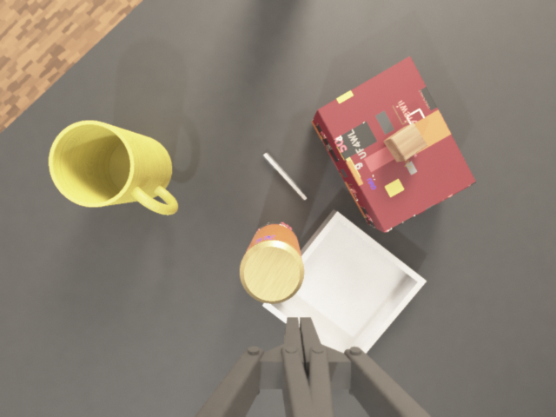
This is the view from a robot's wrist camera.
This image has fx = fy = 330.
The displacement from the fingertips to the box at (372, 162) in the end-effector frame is 80 mm right, 90 mm up and 164 mm forward.
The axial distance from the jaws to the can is 97 mm.
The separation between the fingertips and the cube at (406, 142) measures 204 mm.
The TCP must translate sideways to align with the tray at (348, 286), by 74 mm right.
